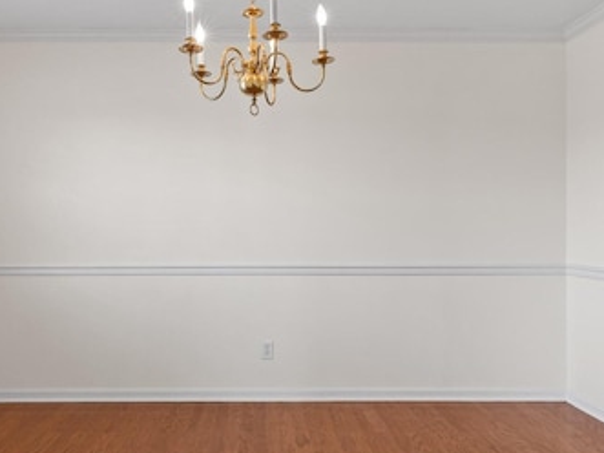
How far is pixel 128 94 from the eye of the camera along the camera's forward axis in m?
3.85

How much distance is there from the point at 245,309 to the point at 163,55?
5.93ft

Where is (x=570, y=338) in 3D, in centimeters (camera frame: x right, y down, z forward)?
(179, 76, 408)

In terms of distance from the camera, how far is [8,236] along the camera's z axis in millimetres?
3775

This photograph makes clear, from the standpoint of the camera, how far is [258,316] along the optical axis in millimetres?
3923

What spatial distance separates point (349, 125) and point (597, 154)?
60.8 inches

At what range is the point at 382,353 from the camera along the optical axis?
13.1ft

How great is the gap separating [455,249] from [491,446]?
1.33 m

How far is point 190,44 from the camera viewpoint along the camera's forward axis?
6.25 ft

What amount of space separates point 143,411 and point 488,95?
310 centimetres

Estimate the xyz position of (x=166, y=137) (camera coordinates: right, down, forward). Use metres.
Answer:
(-0.92, -0.60, 3.87)

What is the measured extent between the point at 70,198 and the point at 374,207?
207 cm

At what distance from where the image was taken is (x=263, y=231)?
155 inches

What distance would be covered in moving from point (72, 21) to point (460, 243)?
295 centimetres

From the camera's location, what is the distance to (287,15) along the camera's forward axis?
359 cm

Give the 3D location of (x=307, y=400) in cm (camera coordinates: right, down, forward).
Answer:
(3, 117, 393)

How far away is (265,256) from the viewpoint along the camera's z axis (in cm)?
393

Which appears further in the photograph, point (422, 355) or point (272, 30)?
point (422, 355)

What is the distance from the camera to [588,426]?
3581 millimetres

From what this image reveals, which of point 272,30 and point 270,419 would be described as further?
point 270,419
